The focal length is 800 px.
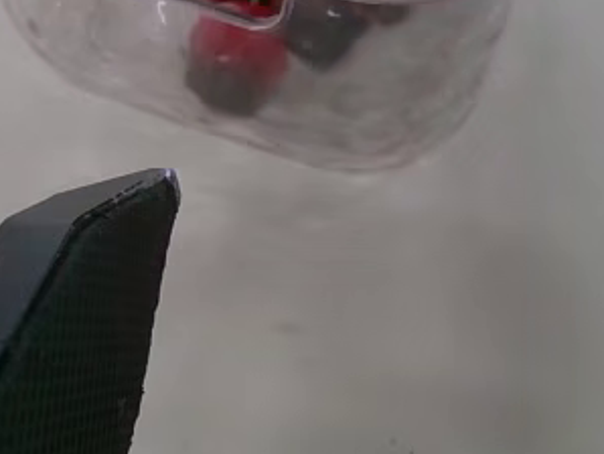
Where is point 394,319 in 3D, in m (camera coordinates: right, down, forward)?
(0.024, 0.024, 0.209)

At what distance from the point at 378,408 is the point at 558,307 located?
5.7 cm

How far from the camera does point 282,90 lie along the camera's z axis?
22.8 centimetres

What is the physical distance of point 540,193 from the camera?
0.23 metres

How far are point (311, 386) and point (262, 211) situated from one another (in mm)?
52

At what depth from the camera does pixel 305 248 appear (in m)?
0.22

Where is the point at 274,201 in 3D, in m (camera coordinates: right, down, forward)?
(-0.007, -0.007, 0.228)

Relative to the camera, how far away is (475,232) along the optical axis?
22.5cm

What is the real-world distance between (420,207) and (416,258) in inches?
0.66

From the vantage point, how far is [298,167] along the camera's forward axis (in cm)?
23.4

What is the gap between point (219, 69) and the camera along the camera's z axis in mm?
225

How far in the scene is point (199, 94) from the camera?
0.23m

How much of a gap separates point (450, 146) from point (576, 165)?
3.9 cm

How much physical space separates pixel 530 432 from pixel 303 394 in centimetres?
5.5

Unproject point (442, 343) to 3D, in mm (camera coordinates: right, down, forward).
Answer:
(36, 30, 206)

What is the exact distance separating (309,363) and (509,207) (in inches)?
2.98

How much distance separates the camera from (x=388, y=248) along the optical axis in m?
0.22

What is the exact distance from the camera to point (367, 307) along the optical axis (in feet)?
0.69
